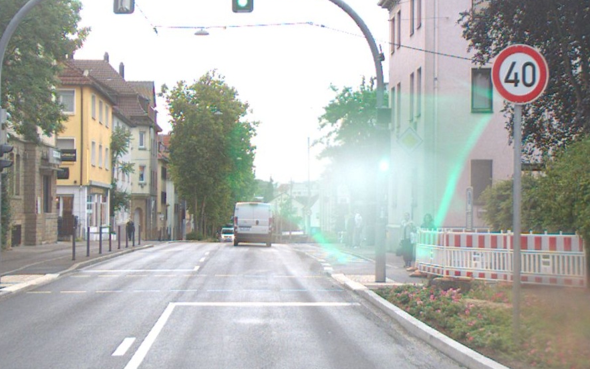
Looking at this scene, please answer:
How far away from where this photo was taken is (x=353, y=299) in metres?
17.7

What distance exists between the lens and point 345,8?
22834mm

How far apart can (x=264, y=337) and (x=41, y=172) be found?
39357mm

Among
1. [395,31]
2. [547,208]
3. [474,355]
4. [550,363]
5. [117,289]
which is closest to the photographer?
[550,363]

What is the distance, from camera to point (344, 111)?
222 feet

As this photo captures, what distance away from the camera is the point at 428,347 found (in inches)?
453

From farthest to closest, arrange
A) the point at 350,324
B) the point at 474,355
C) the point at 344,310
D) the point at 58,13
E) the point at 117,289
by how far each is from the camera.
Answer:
the point at 58,13 → the point at 117,289 → the point at 344,310 → the point at 350,324 → the point at 474,355

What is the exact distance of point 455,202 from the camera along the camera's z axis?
39135 millimetres

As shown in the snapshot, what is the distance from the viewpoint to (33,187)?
49.1 m

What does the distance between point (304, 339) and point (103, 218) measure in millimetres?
61421

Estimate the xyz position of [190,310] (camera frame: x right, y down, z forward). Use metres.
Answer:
(-1.52, 1.75, 15.64)

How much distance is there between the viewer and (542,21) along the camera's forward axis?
24.2 meters

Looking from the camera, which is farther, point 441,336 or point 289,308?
point 289,308

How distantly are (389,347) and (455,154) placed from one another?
91.9 feet

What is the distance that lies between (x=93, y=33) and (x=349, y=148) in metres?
28.7

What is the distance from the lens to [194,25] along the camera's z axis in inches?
1350

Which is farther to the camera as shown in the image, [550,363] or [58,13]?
[58,13]

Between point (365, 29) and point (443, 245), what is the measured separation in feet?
15.8

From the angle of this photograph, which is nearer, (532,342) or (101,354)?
(532,342)

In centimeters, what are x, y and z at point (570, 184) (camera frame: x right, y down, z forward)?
(513, 1, 2015)

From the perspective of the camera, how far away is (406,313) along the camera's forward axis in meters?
14.5

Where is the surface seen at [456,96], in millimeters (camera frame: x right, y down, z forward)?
(5843, -3036, 39283)

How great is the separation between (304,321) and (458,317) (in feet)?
7.34
